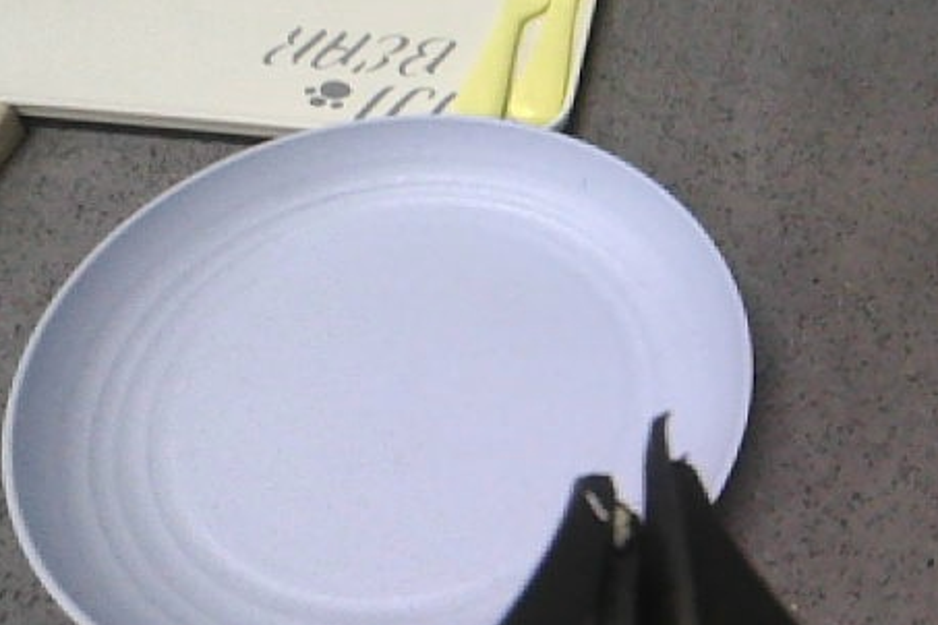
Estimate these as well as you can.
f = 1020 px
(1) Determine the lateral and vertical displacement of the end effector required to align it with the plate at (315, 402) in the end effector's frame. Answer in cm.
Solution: 10.6 cm left, then 9.1 cm down.
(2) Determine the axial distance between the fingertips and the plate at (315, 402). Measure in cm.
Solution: 20.6 cm.
